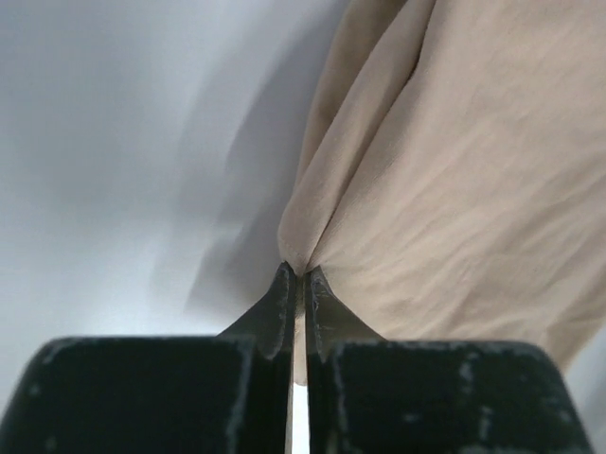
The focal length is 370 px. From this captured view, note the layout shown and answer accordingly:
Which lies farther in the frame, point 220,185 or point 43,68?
point 220,185

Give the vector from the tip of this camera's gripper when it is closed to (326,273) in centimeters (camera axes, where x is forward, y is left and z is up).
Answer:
(0.9, -1.1, -0.3)

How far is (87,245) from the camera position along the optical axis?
0.477 ft

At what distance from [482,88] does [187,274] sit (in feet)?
0.489

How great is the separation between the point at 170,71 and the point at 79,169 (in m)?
0.049

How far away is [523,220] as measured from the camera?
202mm

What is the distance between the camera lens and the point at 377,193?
0.149 meters

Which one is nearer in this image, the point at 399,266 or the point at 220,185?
the point at 220,185

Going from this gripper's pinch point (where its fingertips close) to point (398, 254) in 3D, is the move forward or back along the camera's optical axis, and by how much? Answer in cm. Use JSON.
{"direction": "forward", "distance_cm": 2.5}

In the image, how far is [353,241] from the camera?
156 mm

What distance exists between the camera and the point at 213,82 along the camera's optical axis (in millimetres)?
134

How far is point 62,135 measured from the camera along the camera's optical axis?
5.03 inches

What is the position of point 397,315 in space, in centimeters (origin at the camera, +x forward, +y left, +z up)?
(19.4, -4.9, -4.8)

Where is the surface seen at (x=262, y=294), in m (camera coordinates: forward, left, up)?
(0.180, 0.020, -0.034)

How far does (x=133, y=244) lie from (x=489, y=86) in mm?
162

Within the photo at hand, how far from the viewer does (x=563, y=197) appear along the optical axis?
20.3 centimetres

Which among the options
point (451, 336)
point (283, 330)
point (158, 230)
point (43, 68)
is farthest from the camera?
point (451, 336)

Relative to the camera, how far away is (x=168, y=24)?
122 millimetres

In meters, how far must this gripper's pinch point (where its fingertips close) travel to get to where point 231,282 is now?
0.040

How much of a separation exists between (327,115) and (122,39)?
7.4cm

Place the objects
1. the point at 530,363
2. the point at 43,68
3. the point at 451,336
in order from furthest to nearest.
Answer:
the point at 451,336 → the point at 43,68 → the point at 530,363

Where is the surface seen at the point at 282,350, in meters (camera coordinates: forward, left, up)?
(0.068, 0.004, -0.023)

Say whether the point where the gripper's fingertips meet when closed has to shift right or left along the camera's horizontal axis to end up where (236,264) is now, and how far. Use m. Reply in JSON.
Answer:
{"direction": "left", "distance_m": 0.029}

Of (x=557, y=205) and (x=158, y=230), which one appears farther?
(x=557, y=205)

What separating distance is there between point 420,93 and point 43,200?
0.476 feet

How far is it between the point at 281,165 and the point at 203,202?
36 mm

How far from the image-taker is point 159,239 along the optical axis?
151mm
